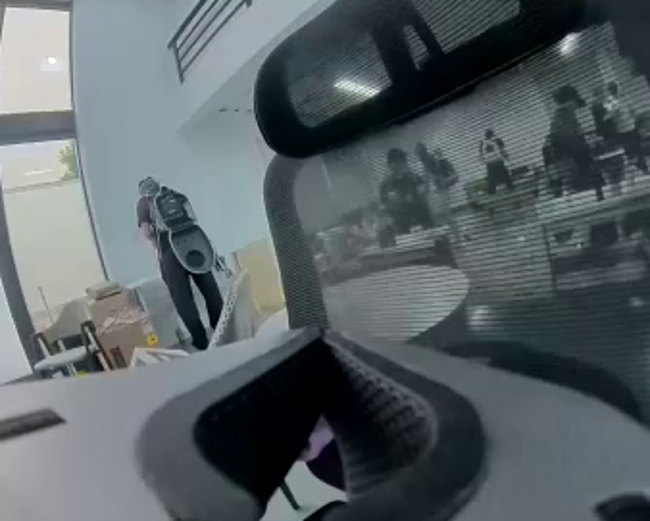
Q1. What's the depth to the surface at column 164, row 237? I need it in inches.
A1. ~80.4 inches

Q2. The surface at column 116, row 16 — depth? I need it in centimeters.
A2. ~205.5 centimeters

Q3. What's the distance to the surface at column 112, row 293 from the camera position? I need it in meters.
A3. ~2.006 meters

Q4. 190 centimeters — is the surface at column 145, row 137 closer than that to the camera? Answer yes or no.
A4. no

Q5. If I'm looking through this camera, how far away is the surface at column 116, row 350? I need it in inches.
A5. ~66.2 inches

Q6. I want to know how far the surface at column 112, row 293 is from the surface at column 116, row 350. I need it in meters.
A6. ~0.543 meters

